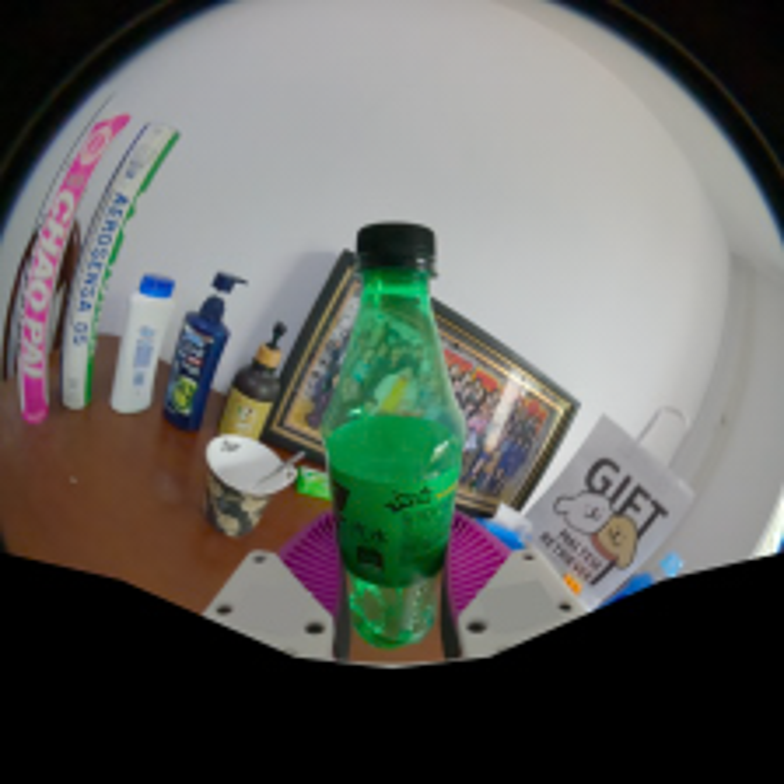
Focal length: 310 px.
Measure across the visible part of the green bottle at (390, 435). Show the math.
Actual size ~ 4.4 cm
Edge pixels: (323, 435), (463, 435)
Size in the image = 463 - 323 = 140 px
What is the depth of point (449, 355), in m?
0.563
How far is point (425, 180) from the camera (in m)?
0.482
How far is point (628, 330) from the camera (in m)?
0.653
